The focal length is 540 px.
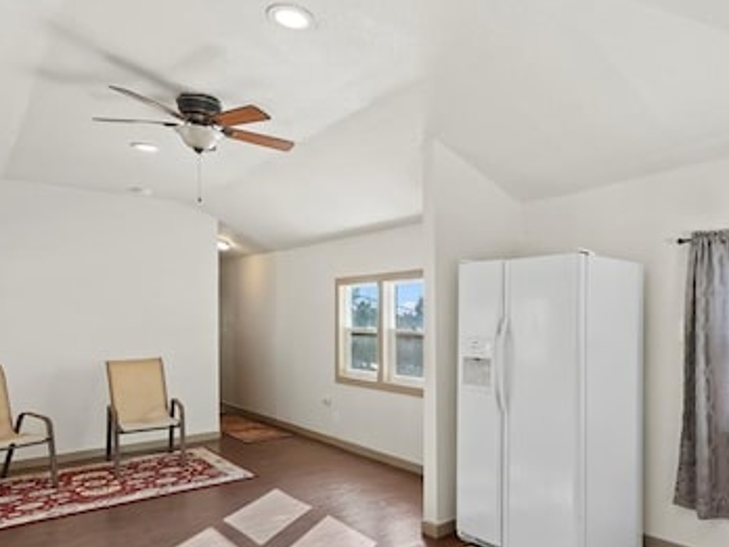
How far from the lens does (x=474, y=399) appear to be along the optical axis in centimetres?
321

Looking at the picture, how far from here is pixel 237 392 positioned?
836 centimetres

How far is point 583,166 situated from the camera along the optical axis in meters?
3.20

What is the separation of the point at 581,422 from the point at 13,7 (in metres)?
3.06

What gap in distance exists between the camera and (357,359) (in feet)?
19.8

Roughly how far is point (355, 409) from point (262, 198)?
2.35 metres

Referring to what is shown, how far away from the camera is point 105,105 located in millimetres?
3799

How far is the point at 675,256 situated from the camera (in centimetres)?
289

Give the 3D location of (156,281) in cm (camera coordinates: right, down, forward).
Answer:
(-215, 14, 646)

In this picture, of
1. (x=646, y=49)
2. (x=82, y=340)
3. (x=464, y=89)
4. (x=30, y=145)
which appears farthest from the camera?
(x=82, y=340)

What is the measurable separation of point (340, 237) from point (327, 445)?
7.66 ft

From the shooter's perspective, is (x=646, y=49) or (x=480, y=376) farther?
(x=480, y=376)

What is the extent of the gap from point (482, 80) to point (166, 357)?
4.95 meters

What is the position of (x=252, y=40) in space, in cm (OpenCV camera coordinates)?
(-48, -108, 281)

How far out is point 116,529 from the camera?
395 centimetres

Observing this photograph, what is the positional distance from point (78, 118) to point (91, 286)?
8.30 feet

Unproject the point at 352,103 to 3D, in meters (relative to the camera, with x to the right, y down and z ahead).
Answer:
(-0.02, -1.01, 3.44)

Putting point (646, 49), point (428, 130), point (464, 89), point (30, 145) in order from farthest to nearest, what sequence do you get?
point (30, 145), point (428, 130), point (464, 89), point (646, 49)

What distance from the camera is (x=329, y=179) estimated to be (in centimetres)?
471

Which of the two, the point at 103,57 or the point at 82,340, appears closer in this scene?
the point at 103,57

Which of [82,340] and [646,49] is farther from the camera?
[82,340]

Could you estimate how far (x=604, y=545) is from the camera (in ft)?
8.68

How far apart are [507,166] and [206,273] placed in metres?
4.27
